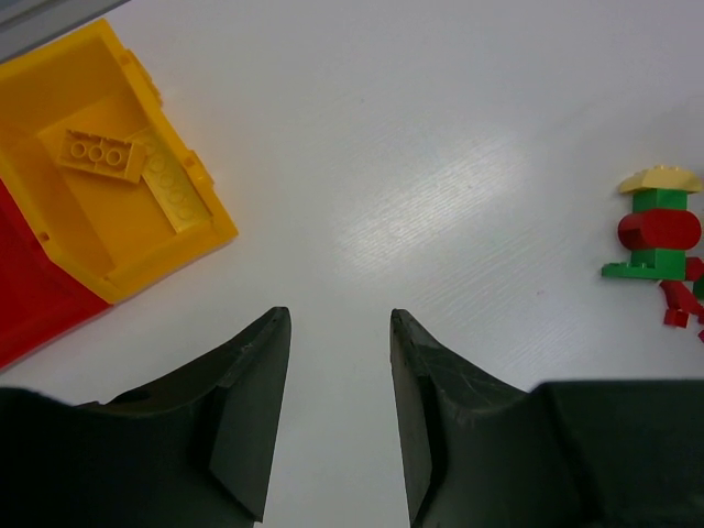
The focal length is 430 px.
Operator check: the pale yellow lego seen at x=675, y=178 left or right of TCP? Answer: Right.
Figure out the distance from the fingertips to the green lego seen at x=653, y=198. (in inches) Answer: Approx. 15.4 inches.
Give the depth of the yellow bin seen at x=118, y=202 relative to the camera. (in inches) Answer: Approx. 14.5 inches.
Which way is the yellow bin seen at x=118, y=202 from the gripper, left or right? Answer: Left.
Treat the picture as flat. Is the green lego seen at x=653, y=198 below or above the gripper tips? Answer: Above.
